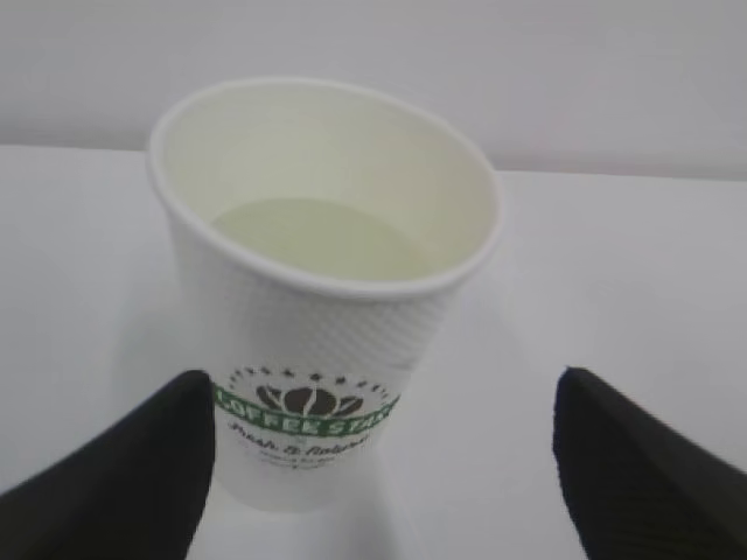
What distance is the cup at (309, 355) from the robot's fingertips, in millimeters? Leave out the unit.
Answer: 20
